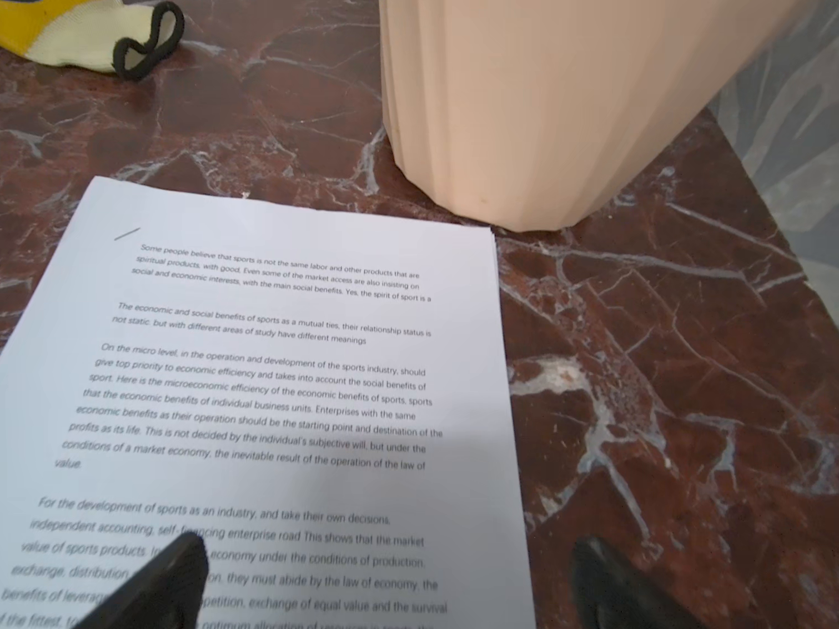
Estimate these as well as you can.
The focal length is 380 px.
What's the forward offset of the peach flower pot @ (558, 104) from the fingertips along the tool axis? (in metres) Roughly 0.104 metres.
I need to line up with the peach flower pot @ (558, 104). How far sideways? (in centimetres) 6.5 centimetres to the right.
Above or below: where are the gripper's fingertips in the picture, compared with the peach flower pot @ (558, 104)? Below.
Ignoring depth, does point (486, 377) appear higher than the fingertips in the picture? Yes.
